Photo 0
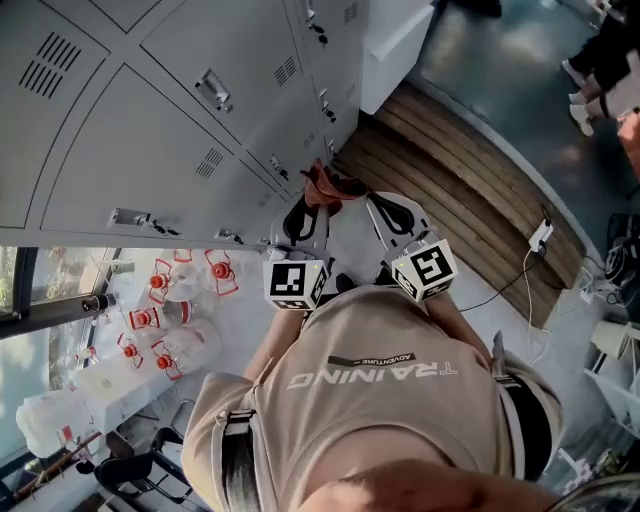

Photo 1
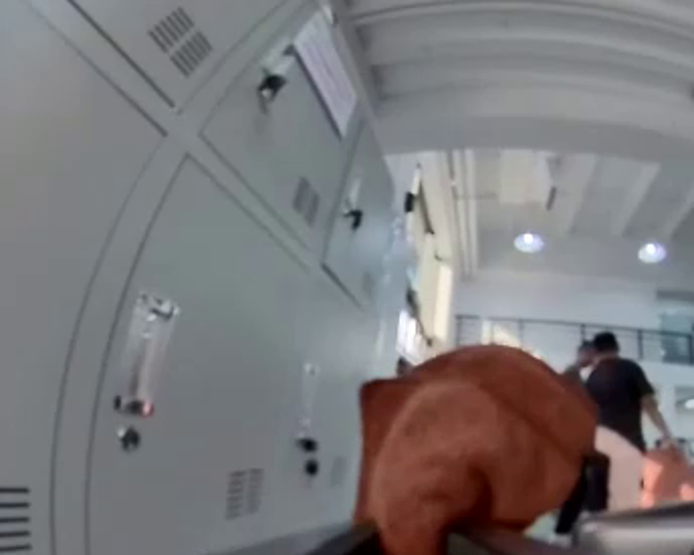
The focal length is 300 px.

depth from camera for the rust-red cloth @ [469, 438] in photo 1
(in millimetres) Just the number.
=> 84
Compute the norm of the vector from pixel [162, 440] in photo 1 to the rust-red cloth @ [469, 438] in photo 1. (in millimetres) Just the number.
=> 300
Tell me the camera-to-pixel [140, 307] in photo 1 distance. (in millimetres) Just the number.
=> 262
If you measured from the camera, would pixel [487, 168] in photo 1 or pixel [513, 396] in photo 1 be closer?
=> pixel [513, 396] in photo 1
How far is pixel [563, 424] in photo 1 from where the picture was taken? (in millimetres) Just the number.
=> 89
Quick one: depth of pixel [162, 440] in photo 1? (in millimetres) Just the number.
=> 255
